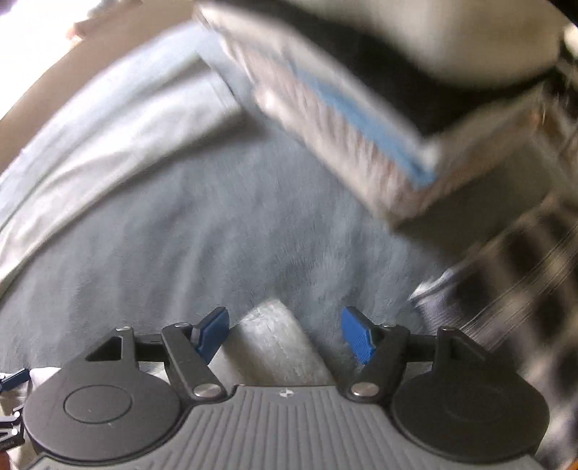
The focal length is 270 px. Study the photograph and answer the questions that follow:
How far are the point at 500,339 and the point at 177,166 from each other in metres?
0.348

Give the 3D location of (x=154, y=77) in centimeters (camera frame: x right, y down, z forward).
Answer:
(-27.5, -34.5, 40.8)

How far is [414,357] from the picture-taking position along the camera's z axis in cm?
7.7

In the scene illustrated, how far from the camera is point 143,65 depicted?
466 mm

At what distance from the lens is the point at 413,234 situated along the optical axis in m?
0.211

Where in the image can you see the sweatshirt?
[274,347]

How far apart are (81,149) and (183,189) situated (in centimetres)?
31.0

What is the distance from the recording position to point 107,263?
245mm

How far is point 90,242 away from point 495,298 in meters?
0.408

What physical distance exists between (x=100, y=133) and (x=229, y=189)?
0.335 m

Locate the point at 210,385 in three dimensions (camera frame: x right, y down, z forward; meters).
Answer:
(-0.020, 0.035, 0.060)

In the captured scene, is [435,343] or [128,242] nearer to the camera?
[435,343]

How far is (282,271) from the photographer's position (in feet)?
0.704

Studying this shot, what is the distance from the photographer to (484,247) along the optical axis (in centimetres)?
17.0

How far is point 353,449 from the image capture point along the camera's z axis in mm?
43

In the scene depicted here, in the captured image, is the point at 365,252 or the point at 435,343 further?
the point at 365,252

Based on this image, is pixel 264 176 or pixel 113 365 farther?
pixel 264 176

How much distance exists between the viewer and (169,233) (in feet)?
0.802
